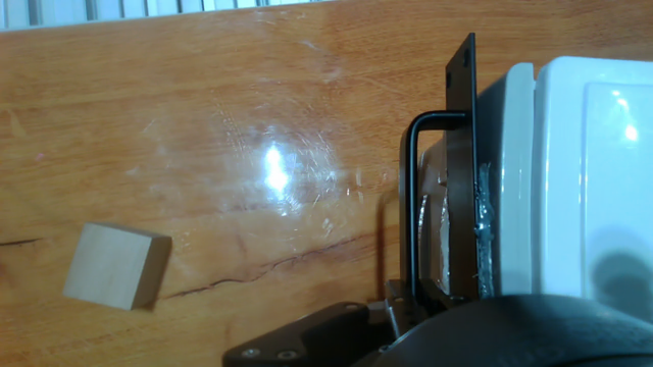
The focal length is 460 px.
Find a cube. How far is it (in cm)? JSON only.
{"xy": [120, 254], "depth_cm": 30.7}
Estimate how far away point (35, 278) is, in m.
0.35
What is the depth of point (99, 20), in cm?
37.5
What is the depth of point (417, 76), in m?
0.39
